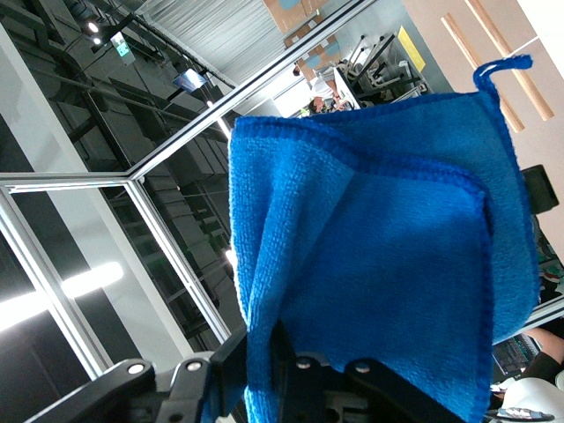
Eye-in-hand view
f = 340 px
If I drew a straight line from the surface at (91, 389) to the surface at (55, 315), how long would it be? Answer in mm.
approximately 874 mm
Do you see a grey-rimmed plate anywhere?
no
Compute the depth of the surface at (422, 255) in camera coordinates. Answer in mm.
approximately 143 mm
